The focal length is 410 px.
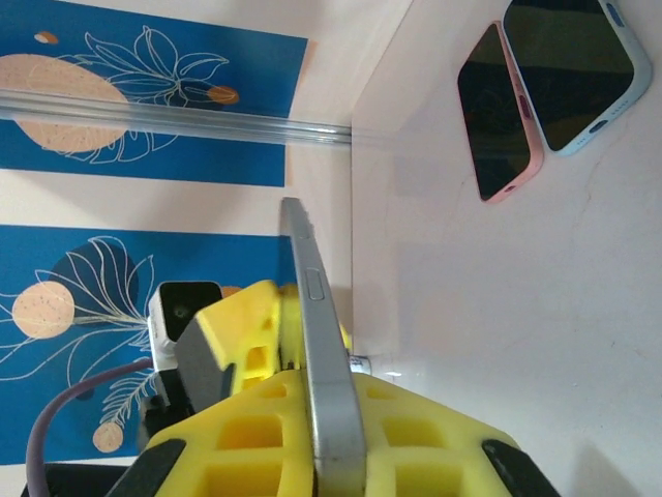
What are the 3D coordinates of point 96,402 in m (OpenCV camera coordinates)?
(-0.410, 0.271, 0.710)

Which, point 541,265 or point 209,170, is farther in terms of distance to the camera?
point 209,170

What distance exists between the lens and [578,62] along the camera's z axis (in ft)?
0.848

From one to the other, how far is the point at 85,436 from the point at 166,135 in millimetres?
586

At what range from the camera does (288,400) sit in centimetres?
7.8

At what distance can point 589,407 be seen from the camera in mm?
252

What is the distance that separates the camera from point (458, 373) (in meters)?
0.404

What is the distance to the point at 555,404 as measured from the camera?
0.912 feet

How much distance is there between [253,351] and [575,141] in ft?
0.791

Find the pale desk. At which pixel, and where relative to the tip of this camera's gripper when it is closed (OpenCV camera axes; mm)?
(495, 311), offset (143, 20, 256)

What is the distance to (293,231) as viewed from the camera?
0.139 metres

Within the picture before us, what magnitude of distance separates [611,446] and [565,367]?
0.052 metres

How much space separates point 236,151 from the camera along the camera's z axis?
869mm

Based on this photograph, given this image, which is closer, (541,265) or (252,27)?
(541,265)

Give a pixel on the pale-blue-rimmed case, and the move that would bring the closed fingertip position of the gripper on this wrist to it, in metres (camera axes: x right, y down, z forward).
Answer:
(574, 66), offset (0.159, -0.152, 0.168)

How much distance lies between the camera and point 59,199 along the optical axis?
0.771 m

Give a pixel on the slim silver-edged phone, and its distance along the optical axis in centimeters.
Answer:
(311, 281), 10.6 centimeters

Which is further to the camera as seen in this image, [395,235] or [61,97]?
[61,97]

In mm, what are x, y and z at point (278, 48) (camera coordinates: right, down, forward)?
(-81, -323, 652)
